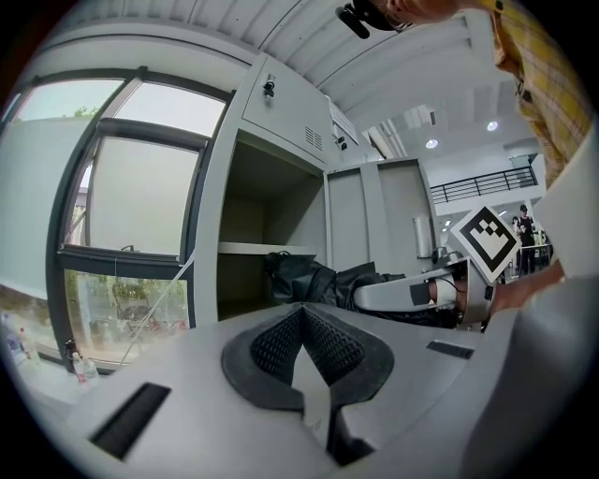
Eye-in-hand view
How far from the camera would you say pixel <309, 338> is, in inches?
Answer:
about 3.7 in
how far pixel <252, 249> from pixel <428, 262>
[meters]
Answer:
about 0.376 m
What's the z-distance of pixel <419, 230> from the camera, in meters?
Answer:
about 0.259 m
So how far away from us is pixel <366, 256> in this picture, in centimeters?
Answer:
about 30.7 cm
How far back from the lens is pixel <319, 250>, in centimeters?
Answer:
about 39.0 cm
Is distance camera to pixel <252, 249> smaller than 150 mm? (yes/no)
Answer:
no
